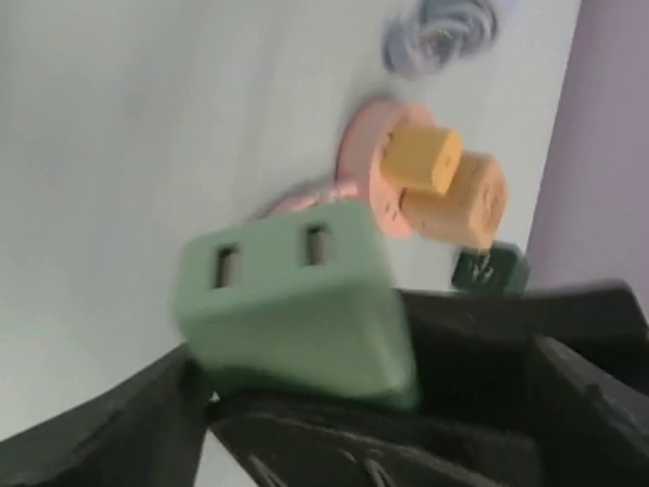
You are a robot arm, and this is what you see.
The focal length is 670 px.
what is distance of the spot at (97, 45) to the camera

about 31.1 cm

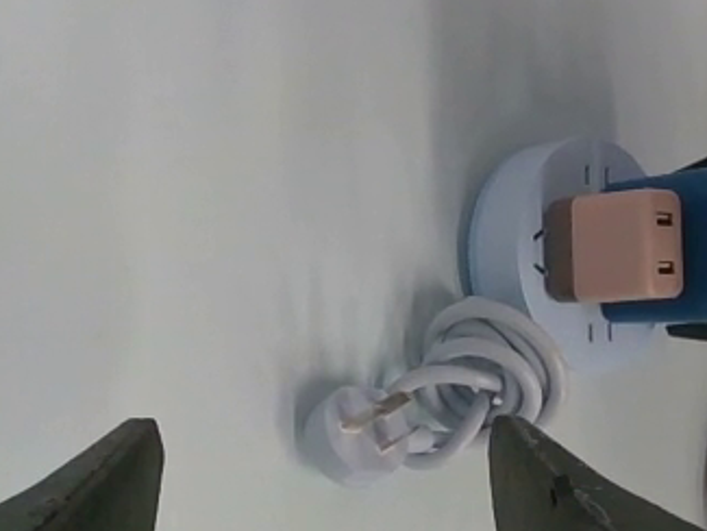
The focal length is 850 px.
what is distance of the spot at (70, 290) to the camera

about 27.3 cm

